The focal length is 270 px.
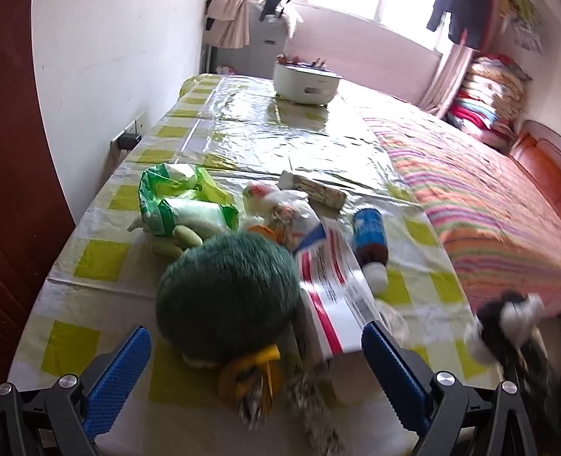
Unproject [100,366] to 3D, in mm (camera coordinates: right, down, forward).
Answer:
(-61, 47, 66)

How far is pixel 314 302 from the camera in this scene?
0.18 m

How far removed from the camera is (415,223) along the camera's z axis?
42.6 cm

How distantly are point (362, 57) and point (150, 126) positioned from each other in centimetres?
243.2

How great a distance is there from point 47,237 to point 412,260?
510 mm

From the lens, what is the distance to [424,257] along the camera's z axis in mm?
364

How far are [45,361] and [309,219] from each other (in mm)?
308

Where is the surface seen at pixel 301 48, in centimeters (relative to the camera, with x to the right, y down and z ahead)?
(25.5, -184.0, 224.0)

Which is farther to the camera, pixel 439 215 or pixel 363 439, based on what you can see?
pixel 439 215

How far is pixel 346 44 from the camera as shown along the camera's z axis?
2212 millimetres

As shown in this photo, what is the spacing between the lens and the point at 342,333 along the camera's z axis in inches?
6.49

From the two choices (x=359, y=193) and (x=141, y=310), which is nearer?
(x=141, y=310)

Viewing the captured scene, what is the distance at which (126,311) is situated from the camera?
0.21m

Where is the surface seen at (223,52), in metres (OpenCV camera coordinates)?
(-0.430, -1.472, 1.807)

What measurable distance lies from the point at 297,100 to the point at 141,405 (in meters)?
0.83

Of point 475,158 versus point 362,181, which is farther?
point 475,158

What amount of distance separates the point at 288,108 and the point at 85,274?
68.5cm

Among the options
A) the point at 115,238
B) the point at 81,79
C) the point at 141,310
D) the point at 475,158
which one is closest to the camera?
the point at 141,310

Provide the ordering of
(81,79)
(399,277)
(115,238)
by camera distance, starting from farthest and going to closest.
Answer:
(81,79), (399,277), (115,238)

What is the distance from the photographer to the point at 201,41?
1332 mm

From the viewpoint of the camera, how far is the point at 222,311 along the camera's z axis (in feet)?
0.49

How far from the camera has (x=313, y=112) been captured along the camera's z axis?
74.3 centimetres

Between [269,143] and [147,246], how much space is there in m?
0.34
